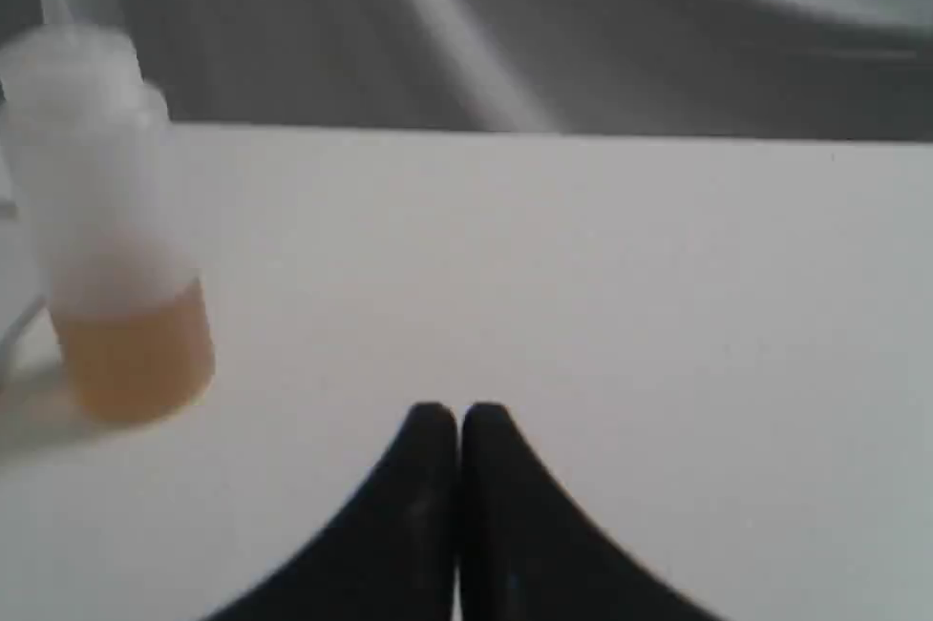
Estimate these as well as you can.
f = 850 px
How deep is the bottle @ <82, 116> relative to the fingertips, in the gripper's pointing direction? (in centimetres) ~22.5 centimetres.
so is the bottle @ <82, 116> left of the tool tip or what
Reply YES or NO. YES.
